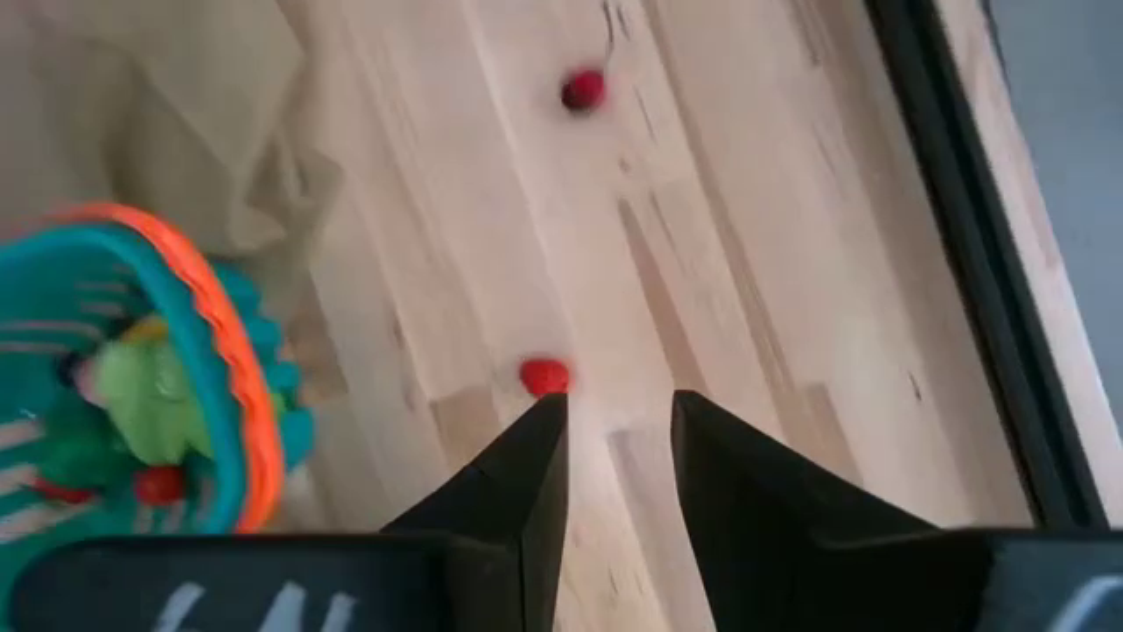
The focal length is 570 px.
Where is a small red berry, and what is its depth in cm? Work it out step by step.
Location: (583, 88)
Edge pixels: (562, 91), (606, 91)
Size in pixels = 606 − 562 = 44 px
Actual size ≈ 2.2 cm
Distance = focal length × actual size / size in pixels = 570 × 2.2 / 44 = 28.5 cm
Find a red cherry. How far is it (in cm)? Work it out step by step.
Location: (158, 481)
Edge pixels: (134, 485), (185, 485)
Size in pixels = 185 − 134 = 51 px
Actual size ≈ 3.0 cm
Distance = focal length × actual size / size in pixels = 570 × 3.0 / 51 = 33.5 cm
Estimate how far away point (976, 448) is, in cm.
26.9
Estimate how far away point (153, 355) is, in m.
0.300
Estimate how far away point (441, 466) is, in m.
0.320
